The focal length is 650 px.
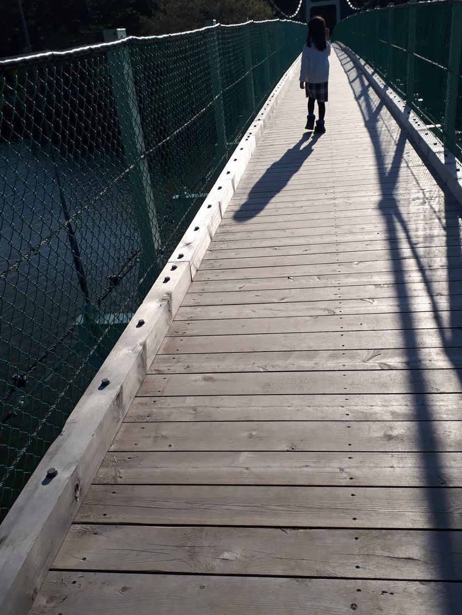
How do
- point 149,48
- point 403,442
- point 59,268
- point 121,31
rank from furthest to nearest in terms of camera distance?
point 59,268, point 149,48, point 121,31, point 403,442

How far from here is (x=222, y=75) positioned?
5.70m

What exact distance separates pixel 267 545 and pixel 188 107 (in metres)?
3.48

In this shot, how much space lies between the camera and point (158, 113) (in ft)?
14.2

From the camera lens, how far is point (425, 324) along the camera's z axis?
244 centimetres

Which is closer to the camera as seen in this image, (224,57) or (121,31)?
(121,31)

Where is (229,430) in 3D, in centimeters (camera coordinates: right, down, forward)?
(-1, 38, 197)

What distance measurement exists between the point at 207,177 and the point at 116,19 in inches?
1344

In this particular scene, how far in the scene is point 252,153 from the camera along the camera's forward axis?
5.81 meters

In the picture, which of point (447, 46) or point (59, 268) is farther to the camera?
point (59, 268)

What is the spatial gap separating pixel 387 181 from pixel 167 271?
2.08 m

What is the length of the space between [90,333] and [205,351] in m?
0.54

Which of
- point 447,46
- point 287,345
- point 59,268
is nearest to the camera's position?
point 287,345

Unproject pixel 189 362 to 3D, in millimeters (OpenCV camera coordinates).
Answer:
(-152, 205, 2384)

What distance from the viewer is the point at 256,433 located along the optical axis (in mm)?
1935

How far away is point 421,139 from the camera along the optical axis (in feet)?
16.6

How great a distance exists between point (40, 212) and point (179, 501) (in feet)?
20.1

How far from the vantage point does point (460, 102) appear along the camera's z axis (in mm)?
4725

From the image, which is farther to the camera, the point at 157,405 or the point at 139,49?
the point at 139,49

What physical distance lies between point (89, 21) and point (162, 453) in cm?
3750

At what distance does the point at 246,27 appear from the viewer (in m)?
7.35

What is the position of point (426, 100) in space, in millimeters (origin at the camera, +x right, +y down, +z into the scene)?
(1763, -1867, 5820)

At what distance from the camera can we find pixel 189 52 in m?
4.36
